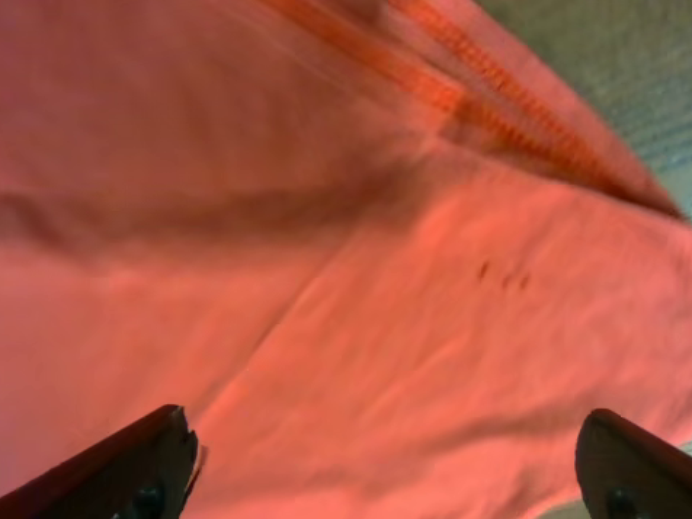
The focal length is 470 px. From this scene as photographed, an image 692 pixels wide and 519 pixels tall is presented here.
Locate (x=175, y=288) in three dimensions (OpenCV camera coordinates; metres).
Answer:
(-0.067, 0.012, 0.194)

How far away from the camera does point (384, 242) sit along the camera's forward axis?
0.536ft

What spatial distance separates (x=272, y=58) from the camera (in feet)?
0.50

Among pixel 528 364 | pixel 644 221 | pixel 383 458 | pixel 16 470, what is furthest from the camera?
pixel 16 470

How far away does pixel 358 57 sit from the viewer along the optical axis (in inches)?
5.75

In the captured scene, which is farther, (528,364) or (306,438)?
(306,438)

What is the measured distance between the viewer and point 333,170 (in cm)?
16.0

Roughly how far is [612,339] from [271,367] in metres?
0.13

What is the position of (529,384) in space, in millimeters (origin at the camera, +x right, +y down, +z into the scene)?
(67, 45, 166)

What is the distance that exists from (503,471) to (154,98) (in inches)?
7.48

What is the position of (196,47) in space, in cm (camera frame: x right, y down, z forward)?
(-4.9, -7.0, 15.9)

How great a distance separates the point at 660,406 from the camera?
15.5 centimetres

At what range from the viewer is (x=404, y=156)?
152 mm

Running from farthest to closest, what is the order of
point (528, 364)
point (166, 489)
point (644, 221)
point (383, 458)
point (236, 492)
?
point (236, 492) → point (383, 458) → point (528, 364) → point (644, 221) → point (166, 489)

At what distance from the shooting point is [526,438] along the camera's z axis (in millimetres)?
173

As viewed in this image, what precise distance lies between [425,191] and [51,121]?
5.58 inches

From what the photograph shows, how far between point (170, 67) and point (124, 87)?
0.02 metres

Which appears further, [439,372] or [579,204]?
[439,372]

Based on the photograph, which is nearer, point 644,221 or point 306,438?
point 644,221

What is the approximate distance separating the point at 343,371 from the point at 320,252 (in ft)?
0.16

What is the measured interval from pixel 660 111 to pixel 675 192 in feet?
0.08

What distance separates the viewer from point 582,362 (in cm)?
15.8

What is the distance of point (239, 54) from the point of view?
15.6 centimetres
